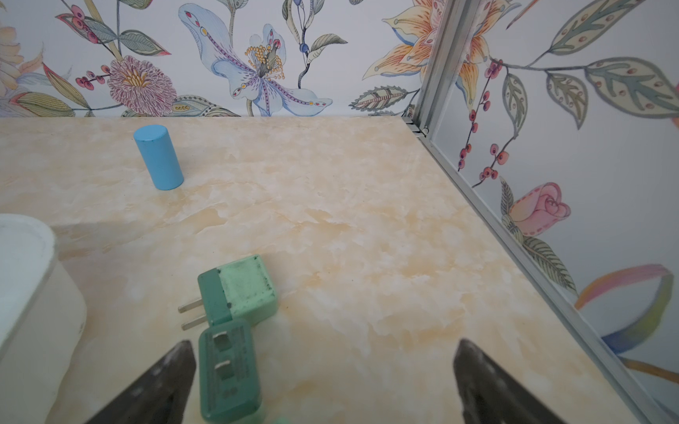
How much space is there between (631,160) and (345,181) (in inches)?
10.16

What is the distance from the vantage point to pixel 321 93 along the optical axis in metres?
0.440

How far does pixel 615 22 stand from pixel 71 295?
1.515ft

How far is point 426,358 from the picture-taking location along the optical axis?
18.7 cm

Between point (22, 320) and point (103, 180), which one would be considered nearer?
point (22, 320)

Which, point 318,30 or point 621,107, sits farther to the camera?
point 318,30

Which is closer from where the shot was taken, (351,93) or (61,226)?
(61,226)

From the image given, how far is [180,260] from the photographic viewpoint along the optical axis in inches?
8.63

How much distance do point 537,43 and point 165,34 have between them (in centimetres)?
46.4

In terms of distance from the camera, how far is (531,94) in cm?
31.9

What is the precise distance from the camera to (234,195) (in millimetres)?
287

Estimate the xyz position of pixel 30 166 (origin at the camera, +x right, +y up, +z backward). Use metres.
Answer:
(-0.356, 0.049, -0.285)

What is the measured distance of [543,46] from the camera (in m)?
0.302

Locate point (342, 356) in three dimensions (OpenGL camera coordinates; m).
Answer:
(0.002, -0.093, -0.181)

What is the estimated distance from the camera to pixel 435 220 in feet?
0.965

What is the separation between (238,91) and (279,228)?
0.267 m

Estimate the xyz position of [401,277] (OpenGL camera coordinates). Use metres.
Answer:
(0.054, -0.053, -0.235)

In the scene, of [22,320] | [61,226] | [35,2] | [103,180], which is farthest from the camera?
[35,2]

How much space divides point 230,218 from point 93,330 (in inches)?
5.05

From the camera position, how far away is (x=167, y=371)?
0.078 m

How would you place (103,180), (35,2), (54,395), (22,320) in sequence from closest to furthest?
(22,320) < (54,395) < (103,180) < (35,2)

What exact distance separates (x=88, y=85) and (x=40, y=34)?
6.5cm

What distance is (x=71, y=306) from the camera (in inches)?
6.14
